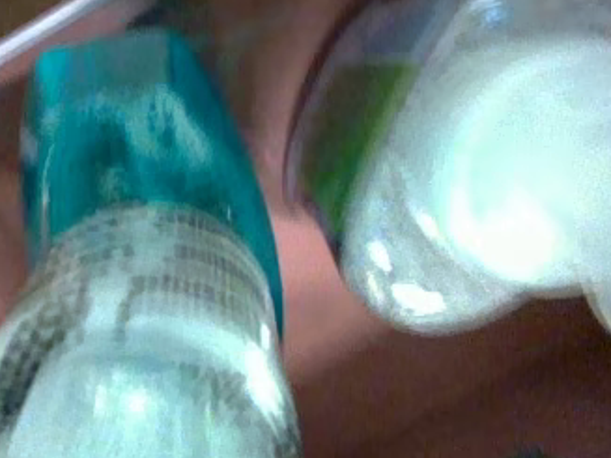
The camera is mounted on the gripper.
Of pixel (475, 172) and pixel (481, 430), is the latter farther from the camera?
yep
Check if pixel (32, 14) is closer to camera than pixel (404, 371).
yep
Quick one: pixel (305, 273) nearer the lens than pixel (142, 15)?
nope
